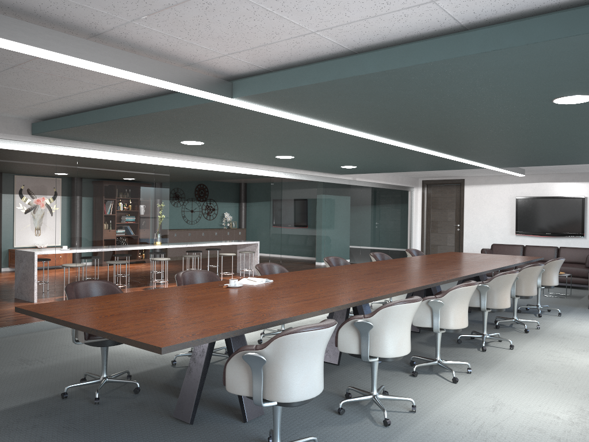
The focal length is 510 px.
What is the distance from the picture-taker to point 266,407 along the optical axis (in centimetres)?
334

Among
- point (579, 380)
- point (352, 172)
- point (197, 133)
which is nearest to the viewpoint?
point (579, 380)

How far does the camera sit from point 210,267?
11.8 metres

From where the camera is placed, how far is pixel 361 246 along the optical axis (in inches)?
415

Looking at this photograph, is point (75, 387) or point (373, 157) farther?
point (373, 157)

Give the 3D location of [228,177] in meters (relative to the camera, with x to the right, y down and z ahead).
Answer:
(-1.40, -0.92, 10.84)

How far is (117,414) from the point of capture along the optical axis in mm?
3191

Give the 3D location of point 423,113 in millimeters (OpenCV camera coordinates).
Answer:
(956, -798, 3795)

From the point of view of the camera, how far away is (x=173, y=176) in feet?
35.3

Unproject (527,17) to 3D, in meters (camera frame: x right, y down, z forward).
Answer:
(1.07, -0.94, 2.35)

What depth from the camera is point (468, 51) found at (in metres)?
2.41

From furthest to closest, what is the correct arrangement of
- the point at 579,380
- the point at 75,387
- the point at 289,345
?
the point at 579,380 → the point at 75,387 → the point at 289,345

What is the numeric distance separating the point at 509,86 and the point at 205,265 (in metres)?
10.2

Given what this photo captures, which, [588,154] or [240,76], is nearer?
[240,76]

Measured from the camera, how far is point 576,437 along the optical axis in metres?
2.96

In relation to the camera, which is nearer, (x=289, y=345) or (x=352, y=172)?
(x=289, y=345)

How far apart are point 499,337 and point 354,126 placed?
251 centimetres

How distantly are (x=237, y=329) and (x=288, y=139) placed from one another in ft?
10.0

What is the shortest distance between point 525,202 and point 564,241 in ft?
3.56

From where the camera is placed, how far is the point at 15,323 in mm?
5209

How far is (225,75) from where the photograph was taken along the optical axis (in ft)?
11.2

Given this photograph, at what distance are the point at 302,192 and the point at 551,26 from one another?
682 centimetres

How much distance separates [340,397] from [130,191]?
389 centimetres
